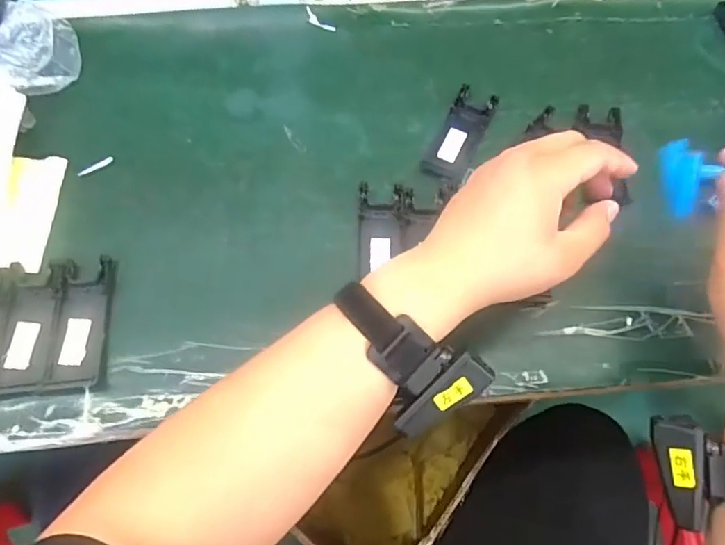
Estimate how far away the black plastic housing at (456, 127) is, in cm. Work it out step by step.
Opposite edges: (469, 85), (428, 173)
Actual size: about 8.9 cm
Apparent size = sqrt((469 - 428)^2 + (173 - 85)^2) = 97 px
Focal length: about 540 px
Depth = focal length * actual size / apparent size = 540 * 8.9 / 97 = 49.5 cm
